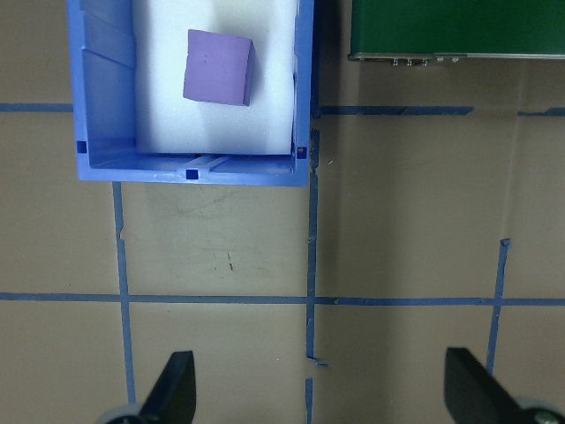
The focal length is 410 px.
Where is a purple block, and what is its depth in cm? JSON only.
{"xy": [218, 74], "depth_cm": 39.0}
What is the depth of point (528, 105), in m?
0.477
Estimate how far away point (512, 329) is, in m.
0.536
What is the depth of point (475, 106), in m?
0.478
